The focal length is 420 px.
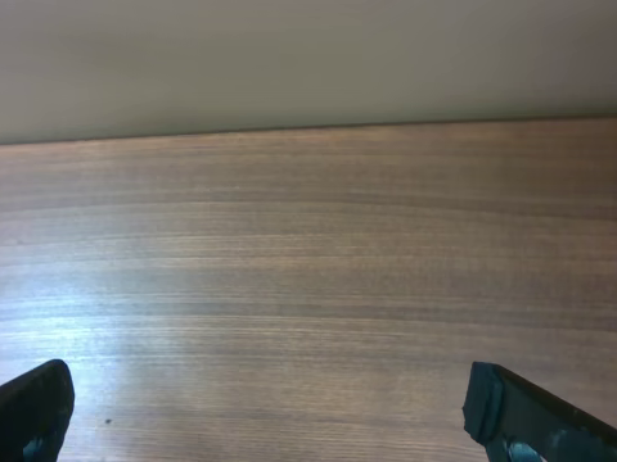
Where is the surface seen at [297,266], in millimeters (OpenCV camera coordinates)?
(-13, 39, 458)

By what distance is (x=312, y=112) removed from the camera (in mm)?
514

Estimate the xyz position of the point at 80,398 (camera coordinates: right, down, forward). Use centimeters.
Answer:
(-23.6, 17.4, 41.2)

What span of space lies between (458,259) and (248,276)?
0.739 feet

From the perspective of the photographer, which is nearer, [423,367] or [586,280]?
[423,367]

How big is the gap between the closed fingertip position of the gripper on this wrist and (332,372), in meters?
0.34

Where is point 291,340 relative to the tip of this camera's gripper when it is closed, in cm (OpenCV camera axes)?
(-1.1, 7.8, 33.4)

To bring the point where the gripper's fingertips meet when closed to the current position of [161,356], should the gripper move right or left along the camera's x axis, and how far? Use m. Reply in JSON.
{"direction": "left", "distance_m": 0.147}

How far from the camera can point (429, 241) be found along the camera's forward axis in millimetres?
465

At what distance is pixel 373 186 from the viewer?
0.49 m

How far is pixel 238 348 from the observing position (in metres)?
0.43

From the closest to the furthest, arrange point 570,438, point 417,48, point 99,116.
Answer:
point 570,438 → point 417,48 → point 99,116

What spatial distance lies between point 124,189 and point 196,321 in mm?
195

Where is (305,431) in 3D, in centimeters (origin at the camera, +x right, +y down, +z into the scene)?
(-0.4, 19.2, 39.7)

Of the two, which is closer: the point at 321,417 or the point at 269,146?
the point at 321,417

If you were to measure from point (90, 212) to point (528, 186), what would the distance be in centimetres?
51.5

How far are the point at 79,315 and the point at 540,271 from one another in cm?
49.8

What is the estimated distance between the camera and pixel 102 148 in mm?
526

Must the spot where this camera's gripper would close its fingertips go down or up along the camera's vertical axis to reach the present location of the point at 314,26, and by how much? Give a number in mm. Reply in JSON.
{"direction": "up", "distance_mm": 230}

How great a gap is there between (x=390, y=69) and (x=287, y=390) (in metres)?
0.35

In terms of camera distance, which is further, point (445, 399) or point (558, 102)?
point (558, 102)

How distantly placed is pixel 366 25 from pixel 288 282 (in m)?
0.27

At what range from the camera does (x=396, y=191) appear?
0.49 metres

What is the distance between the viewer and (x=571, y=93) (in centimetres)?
49.5

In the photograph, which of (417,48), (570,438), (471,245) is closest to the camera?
(570,438)

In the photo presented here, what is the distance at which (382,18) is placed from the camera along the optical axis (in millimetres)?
393

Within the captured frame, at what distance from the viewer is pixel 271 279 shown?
454 millimetres
